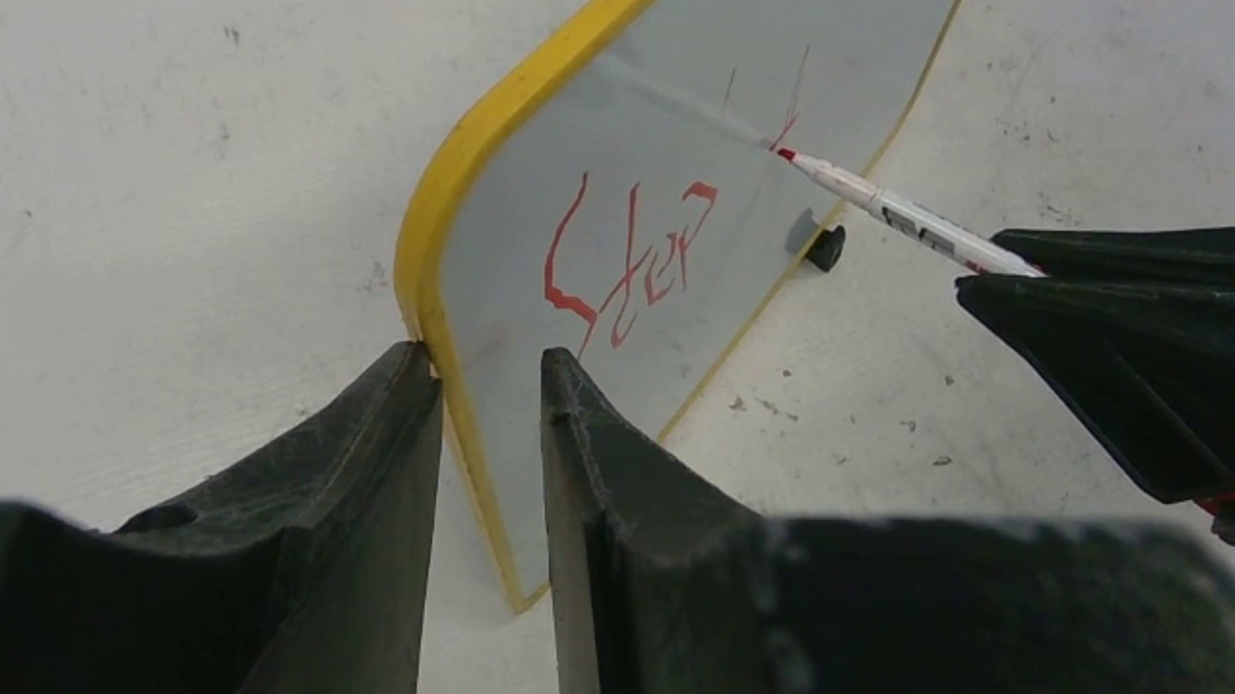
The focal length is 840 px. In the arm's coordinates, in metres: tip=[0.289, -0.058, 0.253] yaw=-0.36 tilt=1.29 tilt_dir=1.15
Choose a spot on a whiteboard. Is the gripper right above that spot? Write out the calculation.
Whiteboard: pixel (605, 237)
Spot straight below the gripper: (472, 382)
Offset right in the picture ≈ 0.029 m
Offset up in the picture ≈ 0.036 m
Picture right, in the arm's axes = (cos(yaw), sin(yaw)) = (cos(-0.36), sin(-0.36)) = (0.936, -0.352)
Picture up, in the arm's axes = (-sin(yaw), cos(yaw)) = (0.352, 0.936)
Move = offset right × picture right + offset up × picture up = 0.029 × (0.936, -0.352) + 0.036 × (0.352, 0.936) = (0.040, 0.023) m
Target = tip + move = (0.289, -0.058) + (0.040, 0.023) = (0.329, -0.035) m
Length of the move = √(0.040² + 0.023²) = 0.046 m
Lined up (within 0.02 m)? 0.046 ≥ 0.02, so no
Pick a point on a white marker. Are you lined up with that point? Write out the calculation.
White marker: pixel (960, 245)
Spot straight below the gripper: (472, 382)
Offset right in the picture ≈ 0.156 m
Offset up in the picture ≈ 0.065 m
Picture right, in the arm's axes = (cos(yaw), sin(yaw)) = (cos(-0.36), sin(-0.36)) = (0.936, -0.352)
Picture up, in the arm's axes = (-sin(yaw), cos(yaw)) = (0.352, 0.936)
Move = offset right × picture right + offset up × picture up = 0.156 × (0.936, -0.352) + 0.065 × (0.352, 0.936) = (0.169, 0.006) m
Target = tip + move = (0.289, -0.058) + (0.169, 0.006) = (0.458, -0.052) m
Length of the move = √(0.169² + 0.006²) = 0.169 m
Lined up (within 0.02 m)? 0.169 ≥ 0.02, so no
